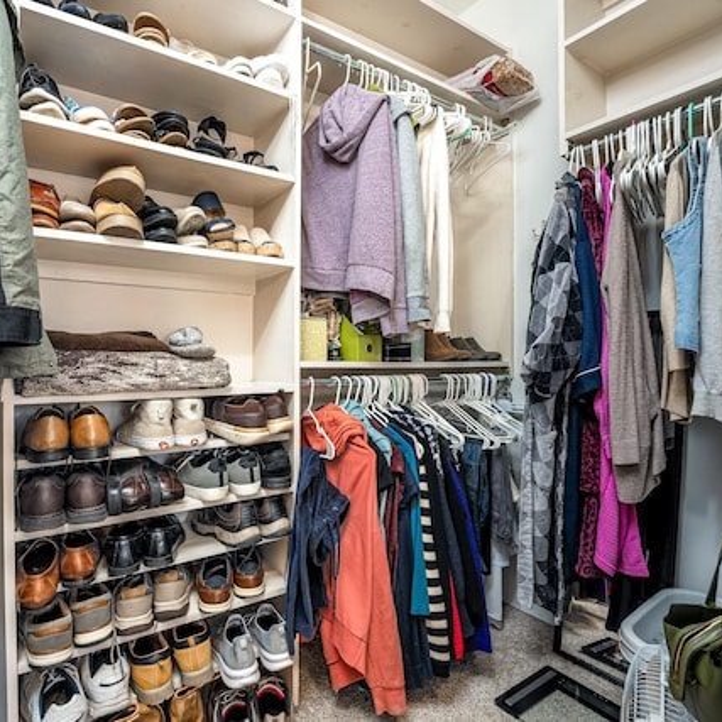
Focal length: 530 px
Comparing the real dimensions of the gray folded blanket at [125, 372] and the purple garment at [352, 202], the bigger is the purple garment.
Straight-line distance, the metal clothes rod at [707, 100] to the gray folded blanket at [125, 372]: 1.5m.
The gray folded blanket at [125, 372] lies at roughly 1.1m from the camera.
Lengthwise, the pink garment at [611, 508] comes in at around 1.0m.
